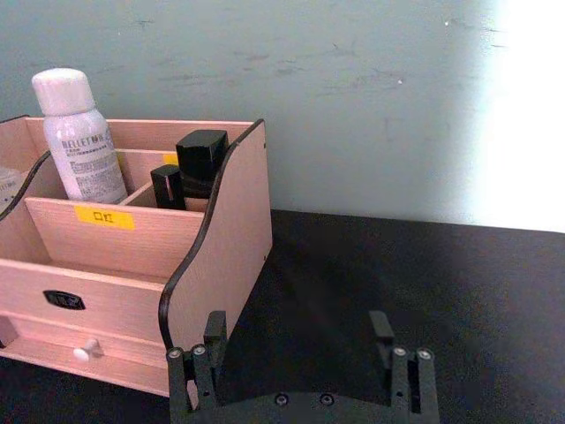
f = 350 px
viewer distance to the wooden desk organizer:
8.2 inches.
